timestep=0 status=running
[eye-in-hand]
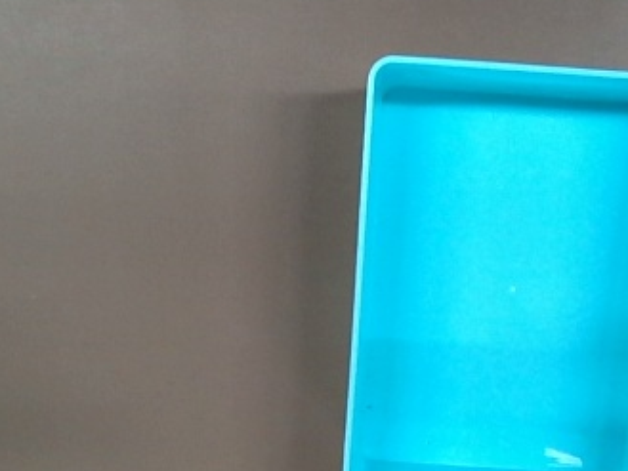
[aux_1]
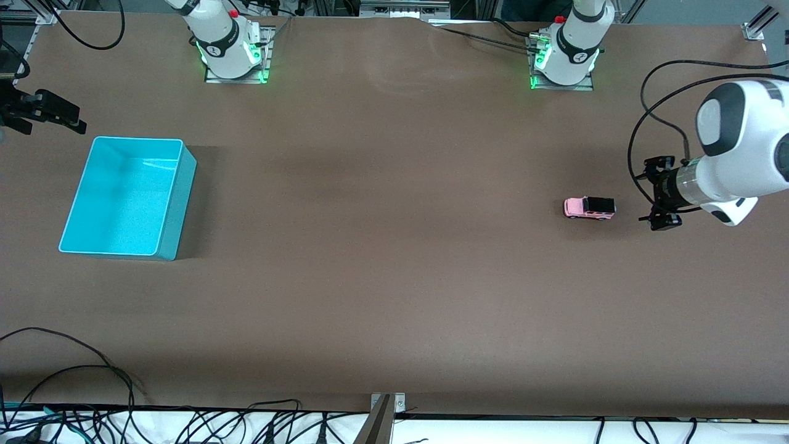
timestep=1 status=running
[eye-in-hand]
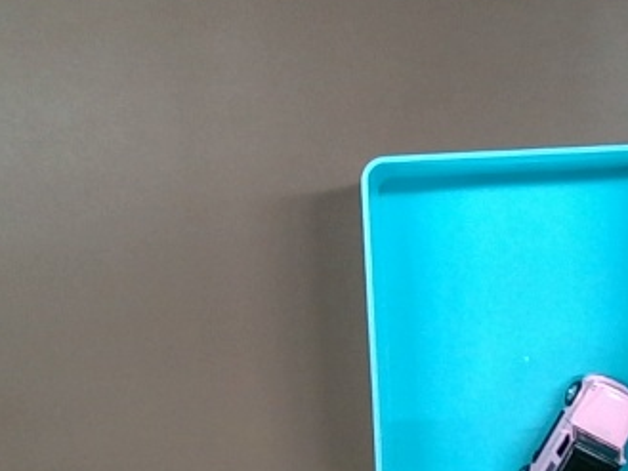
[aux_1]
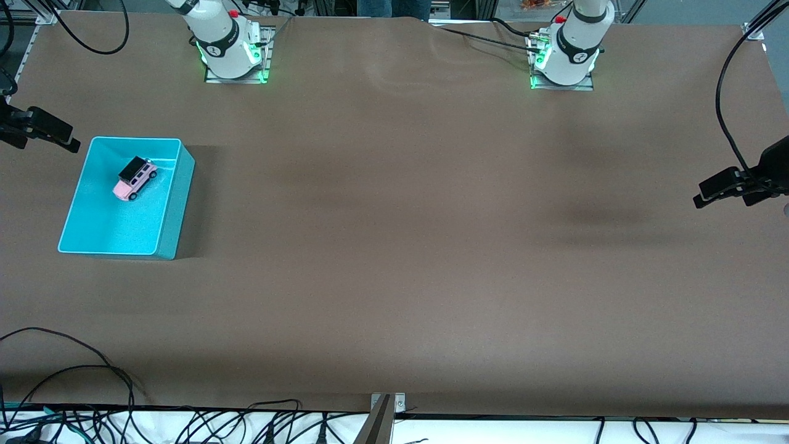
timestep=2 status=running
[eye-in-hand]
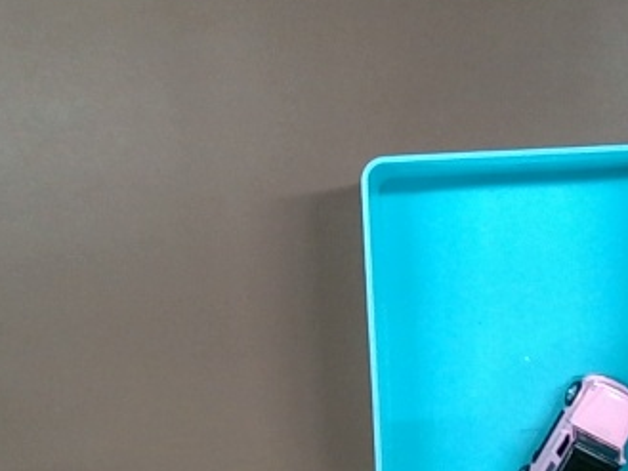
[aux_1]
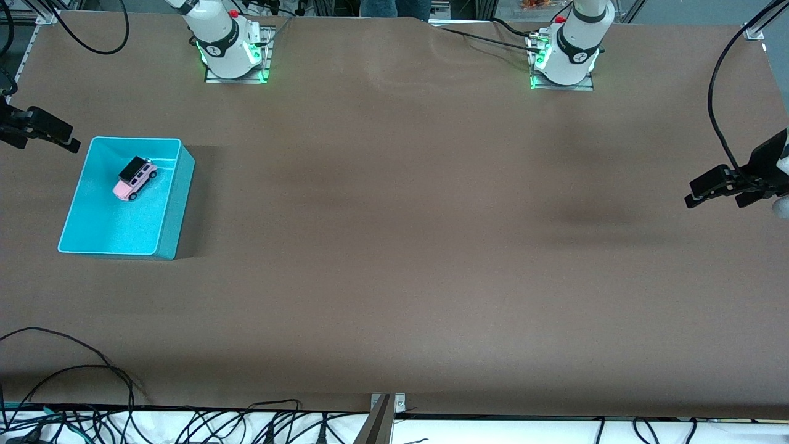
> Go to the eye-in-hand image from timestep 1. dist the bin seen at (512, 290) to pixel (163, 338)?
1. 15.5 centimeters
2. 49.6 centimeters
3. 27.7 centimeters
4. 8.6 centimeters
3
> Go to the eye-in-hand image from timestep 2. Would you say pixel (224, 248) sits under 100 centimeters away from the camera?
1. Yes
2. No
1
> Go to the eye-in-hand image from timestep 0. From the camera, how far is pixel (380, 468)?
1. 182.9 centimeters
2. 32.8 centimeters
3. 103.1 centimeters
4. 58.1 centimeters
4
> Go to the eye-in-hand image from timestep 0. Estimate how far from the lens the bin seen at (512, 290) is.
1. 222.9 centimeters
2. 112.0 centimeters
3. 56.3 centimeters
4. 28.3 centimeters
3
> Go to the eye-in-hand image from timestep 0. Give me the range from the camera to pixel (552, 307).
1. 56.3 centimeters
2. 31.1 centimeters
1
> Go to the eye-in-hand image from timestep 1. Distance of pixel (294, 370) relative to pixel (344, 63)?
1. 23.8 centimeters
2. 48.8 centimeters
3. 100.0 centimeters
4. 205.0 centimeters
1
